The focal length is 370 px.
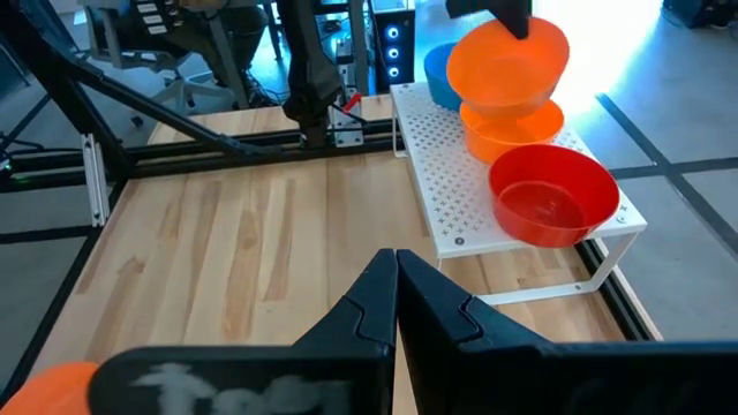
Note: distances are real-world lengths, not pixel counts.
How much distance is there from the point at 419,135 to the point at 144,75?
279.6cm

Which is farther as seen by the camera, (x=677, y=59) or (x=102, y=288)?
(x=677, y=59)

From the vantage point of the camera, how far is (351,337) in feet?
0.20

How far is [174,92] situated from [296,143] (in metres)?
2.00

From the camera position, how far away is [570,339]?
44.1 cm

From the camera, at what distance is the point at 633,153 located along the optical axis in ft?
6.04

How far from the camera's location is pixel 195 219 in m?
0.61

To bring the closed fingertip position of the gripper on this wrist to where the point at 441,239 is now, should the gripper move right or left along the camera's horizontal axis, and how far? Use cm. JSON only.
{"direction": "right", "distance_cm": 6.5}

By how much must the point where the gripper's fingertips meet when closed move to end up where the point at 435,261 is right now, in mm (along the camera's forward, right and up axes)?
(418, 85, -61)

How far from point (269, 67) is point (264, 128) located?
2.02 meters

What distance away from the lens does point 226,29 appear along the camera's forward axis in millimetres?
1589

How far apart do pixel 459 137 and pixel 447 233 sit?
0.16 meters

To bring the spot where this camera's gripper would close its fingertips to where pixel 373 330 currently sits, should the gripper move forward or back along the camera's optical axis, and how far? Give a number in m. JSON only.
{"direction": "back", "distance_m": 0.047}

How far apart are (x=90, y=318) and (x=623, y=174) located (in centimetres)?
203.0

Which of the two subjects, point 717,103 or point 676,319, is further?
point 717,103

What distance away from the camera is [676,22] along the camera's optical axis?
2.75 meters

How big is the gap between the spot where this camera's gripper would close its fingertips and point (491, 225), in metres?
0.31

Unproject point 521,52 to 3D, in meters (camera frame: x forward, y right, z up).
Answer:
(0.413, 0.171, 0.168)

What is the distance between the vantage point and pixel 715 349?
3.5 cm

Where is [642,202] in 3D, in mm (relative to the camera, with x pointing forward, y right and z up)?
(1623, 1205, 9)

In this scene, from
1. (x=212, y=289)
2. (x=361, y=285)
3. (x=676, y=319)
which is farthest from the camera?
(x=676, y=319)

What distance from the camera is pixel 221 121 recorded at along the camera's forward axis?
2.607ft

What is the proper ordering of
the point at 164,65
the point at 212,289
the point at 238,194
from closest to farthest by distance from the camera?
1. the point at 212,289
2. the point at 238,194
3. the point at 164,65

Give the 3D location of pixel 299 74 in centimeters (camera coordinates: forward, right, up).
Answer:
(57.8, -10.4, 20.1)

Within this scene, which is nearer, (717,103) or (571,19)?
(717,103)

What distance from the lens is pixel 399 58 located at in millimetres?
2220

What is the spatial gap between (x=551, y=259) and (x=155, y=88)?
2.69 m
